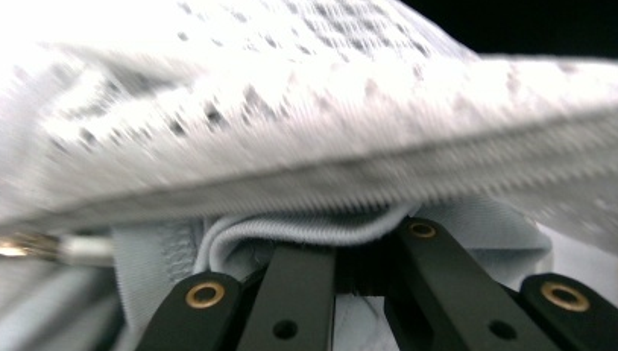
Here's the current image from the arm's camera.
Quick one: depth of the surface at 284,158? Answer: approx. 6.2 cm
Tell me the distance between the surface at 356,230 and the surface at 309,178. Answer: approx. 1.6 cm
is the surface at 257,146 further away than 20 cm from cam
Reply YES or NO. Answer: NO
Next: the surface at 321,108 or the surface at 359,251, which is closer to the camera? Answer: the surface at 321,108
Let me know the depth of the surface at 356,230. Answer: approx. 7.0 cm
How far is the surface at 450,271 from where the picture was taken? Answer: approx. 6.0 cm
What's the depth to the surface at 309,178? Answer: approx. 6.4 cm
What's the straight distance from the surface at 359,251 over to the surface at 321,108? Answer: approx. 4.2 cm
